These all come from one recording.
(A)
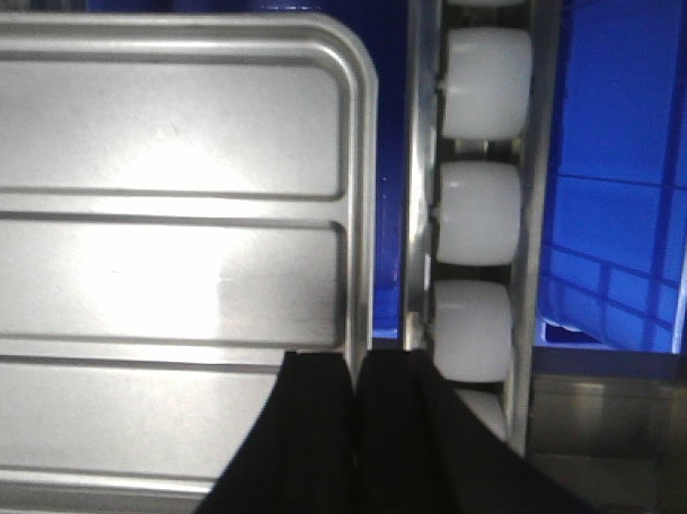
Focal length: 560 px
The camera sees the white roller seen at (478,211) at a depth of 6.4 in.
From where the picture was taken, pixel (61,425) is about 7.2 in away.
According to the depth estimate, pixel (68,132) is 6.3 in from the camera.
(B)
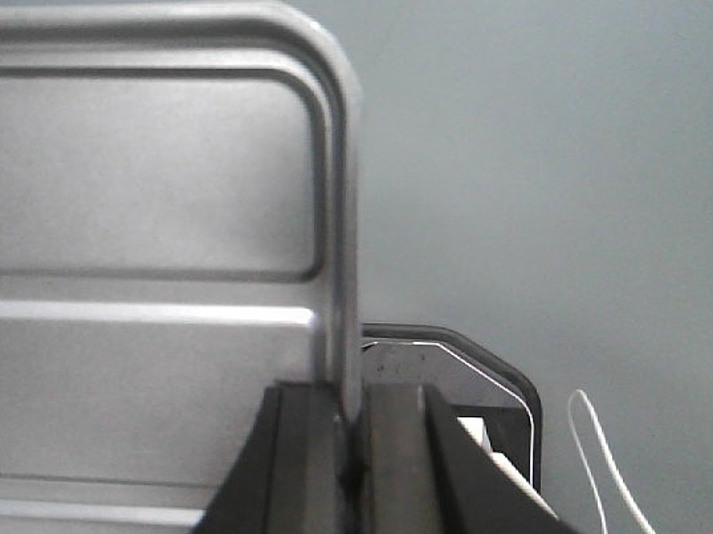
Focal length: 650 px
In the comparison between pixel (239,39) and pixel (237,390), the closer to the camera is pixel (239,39).
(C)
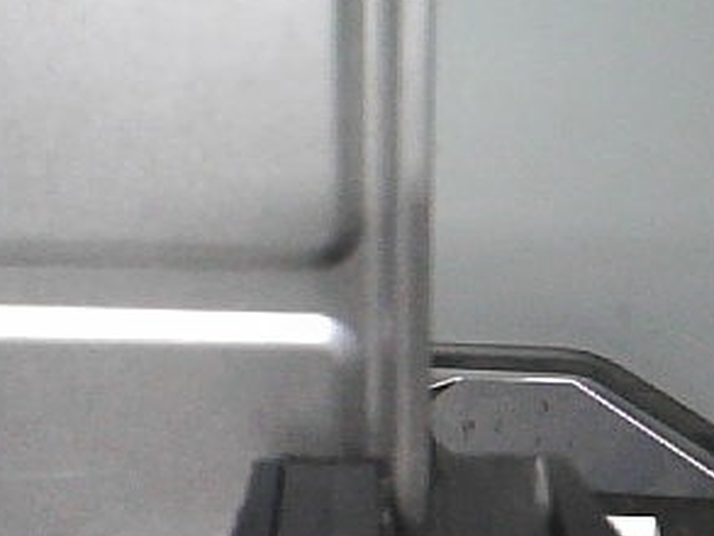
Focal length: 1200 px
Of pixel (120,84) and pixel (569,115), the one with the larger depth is pixel (569,115).
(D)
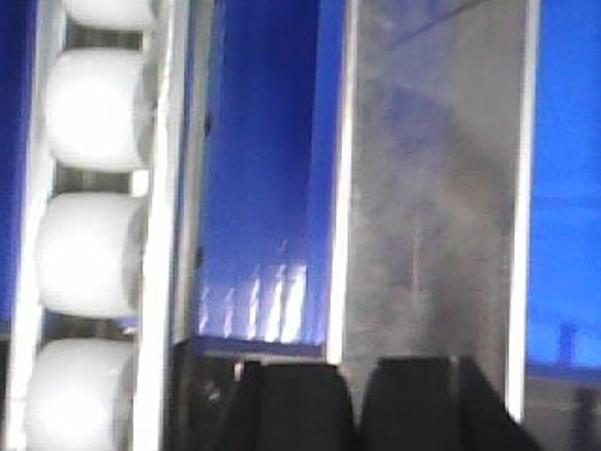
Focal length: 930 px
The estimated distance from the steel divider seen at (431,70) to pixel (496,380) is 2.7 in.
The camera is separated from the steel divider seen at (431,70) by 8.0 in.
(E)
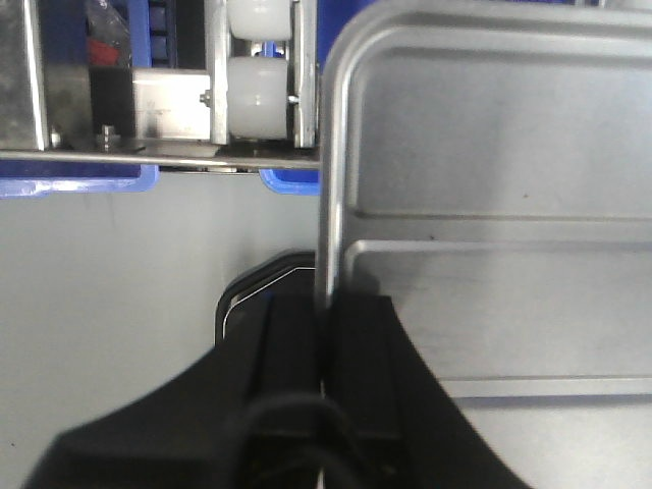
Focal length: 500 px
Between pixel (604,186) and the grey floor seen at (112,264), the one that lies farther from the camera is the grey floor seen at (112,264).
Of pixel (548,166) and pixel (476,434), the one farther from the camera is pixel (548,166).
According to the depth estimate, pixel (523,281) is 5.1 in from the camera.
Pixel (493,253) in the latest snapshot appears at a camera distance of 4.9 in.
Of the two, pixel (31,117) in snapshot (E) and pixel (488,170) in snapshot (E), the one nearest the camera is pixel (488,170) in snapshot (E).
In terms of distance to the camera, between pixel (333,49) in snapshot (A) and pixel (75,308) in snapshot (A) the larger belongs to pixel (75,308) in snapshot (A).
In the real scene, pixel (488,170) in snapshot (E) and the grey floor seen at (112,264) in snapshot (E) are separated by 34.4 in, point to point.
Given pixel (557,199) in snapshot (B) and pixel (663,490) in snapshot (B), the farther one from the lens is pixel (663,490) in snapshot (B).
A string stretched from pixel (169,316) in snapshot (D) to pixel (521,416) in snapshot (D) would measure 3.3 in.
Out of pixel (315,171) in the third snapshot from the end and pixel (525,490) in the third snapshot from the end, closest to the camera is pixel (525,490) in the third snapshot from the end.
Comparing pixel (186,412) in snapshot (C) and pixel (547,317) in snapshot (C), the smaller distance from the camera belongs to pixel (186,412) in snapshot (C).
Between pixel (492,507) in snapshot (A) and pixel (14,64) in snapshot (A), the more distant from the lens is pixel (14,64) in snapshot (A).
